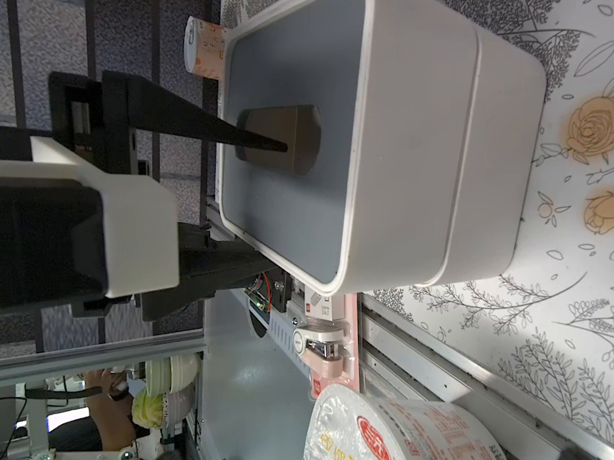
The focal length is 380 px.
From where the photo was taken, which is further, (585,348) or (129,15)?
(129,15)

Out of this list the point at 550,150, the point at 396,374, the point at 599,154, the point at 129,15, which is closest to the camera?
the point at 599,154

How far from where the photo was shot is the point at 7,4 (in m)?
0.638

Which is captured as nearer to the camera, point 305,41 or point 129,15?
point 305,41

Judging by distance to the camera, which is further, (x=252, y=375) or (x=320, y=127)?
(x=252, y=375)

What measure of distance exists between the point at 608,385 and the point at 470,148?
126 millimetres

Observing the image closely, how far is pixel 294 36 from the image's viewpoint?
0.187 meters

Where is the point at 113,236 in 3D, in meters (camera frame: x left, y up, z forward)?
(0.053, -0.002, 0.116)

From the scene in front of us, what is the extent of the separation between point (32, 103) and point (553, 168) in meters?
0.743

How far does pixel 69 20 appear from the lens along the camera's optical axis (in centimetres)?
67.0

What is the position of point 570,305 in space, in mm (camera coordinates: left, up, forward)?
(-137, -37, 175)

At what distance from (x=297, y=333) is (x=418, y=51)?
293 mm

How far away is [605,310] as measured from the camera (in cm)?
16.0

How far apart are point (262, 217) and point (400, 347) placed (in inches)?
6.16

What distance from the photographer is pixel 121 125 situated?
0.181 meters

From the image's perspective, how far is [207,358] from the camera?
0.843 meters

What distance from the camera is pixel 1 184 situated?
10.5cm

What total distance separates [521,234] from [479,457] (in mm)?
120

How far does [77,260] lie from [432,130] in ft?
0.432

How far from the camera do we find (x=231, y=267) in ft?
0.710

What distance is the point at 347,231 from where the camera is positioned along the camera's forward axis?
148 millimetres

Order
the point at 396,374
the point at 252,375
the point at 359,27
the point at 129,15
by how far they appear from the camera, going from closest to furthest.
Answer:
the point at 359,27 < the point at 396,374 < the point at 252,375 < the point at 129,15

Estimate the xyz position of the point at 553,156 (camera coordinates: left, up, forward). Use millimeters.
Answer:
(-132, 37, 185)
